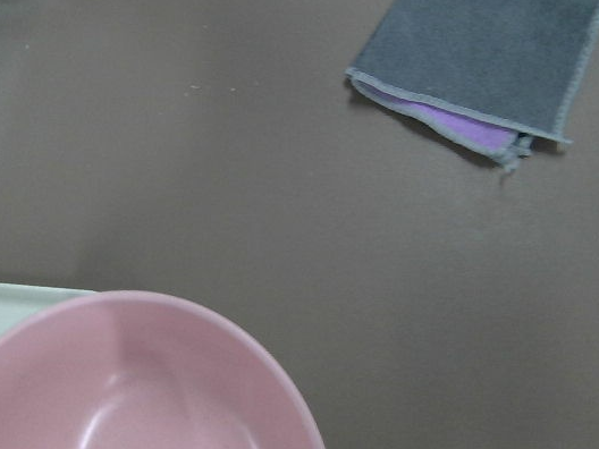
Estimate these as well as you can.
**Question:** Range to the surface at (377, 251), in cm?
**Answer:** It's about 31.6 centimeters away.

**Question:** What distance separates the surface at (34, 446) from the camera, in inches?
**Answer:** Approximately 8.1 inches.

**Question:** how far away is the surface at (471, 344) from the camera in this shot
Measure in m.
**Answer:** 0.294 meters.

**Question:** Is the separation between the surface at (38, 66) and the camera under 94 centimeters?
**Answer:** yes

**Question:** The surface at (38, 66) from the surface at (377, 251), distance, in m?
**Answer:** Best guess: 0.290 meters.

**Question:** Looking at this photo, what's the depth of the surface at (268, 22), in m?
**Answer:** I'd estimate 0.374 meters.

